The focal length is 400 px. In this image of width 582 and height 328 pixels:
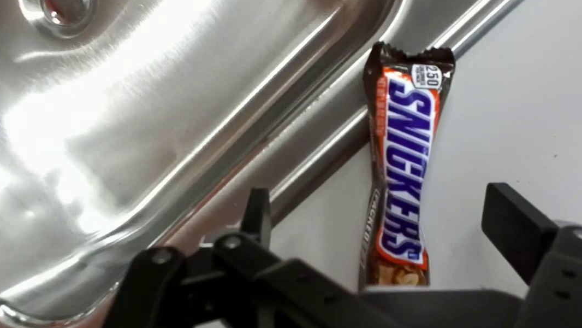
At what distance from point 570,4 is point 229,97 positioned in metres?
0.215

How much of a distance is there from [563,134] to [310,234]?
137mm

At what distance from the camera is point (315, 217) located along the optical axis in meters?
0.211

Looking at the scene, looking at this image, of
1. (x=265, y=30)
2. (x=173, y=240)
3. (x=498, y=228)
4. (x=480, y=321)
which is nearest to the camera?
(x=480, y=321)

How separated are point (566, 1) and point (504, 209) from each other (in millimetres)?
122

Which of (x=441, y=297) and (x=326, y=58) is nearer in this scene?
(x=441, y=297)

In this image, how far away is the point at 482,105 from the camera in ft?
0.658

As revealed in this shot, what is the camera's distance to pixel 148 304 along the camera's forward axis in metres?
0.092

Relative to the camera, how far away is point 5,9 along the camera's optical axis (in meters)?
0.326

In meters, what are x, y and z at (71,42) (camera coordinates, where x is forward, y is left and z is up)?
(0.322, 0.174, 0.097)

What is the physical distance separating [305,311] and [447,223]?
0.145 meters

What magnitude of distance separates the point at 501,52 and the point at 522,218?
103 millimetres

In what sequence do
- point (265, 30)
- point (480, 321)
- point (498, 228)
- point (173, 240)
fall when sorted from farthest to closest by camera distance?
point (265, 30) → point (173, 240) → point (498, 228) → point (480, 321)

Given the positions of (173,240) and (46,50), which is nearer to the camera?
(173,240)

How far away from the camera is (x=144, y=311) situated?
0.297ft

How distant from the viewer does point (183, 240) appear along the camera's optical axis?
214mm

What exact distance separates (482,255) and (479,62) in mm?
98

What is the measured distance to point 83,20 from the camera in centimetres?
31.9

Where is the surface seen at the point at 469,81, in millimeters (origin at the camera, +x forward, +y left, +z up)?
(200, -90, 42)

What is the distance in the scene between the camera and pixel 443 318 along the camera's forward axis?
0.289ft

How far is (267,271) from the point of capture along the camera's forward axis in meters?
0.096

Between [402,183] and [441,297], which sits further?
[402,183]

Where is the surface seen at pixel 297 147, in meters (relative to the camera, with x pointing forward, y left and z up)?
(0.198, -0.003, 0.008)
